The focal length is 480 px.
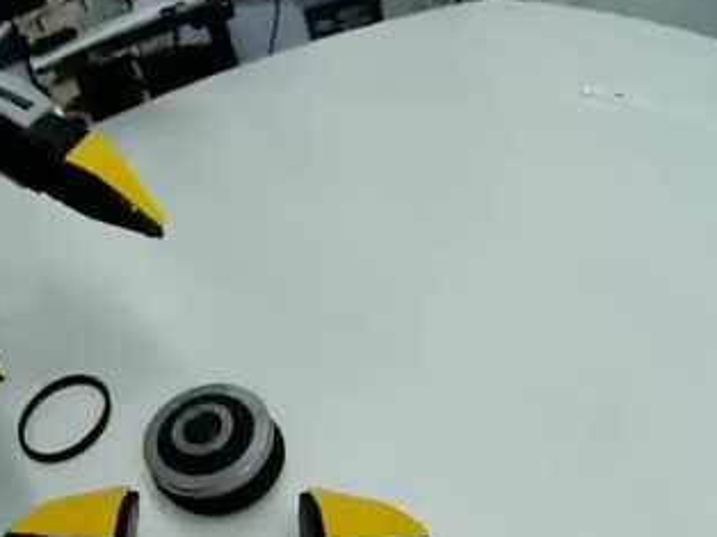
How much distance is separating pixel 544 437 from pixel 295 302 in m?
0.12

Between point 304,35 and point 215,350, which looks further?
point 304,35

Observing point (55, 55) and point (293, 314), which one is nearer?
point (293, 314)

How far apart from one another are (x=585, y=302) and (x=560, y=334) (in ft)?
0.08

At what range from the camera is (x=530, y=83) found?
438mm

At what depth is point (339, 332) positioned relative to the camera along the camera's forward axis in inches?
7.82

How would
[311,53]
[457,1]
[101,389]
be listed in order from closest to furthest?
[101,389], [311,53], [457,1]

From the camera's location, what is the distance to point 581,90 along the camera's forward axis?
0.42 meters

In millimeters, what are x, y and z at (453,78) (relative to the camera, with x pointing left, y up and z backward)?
(-106, 189, -465)

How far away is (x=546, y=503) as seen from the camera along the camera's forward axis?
13.1 centimetres

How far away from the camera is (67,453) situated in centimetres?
14.8

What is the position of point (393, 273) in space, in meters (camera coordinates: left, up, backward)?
(-0.017, -0.002, -0.227)

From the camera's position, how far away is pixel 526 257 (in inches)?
8.98

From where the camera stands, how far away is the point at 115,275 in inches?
9.62

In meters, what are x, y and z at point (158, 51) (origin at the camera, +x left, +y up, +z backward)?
(1.062, 1.234, -2.346)

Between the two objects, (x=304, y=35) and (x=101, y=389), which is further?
(x=304, y=35)

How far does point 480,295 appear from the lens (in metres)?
0.21

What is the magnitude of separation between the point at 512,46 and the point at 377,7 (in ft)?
5.39

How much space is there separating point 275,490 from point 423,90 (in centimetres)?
39.4

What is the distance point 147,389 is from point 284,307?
0.07 metres

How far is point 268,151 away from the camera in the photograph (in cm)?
35.8

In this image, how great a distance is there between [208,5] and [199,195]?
45.6 cm

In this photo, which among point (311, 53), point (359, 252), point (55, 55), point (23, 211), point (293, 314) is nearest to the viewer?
point (293, 314)
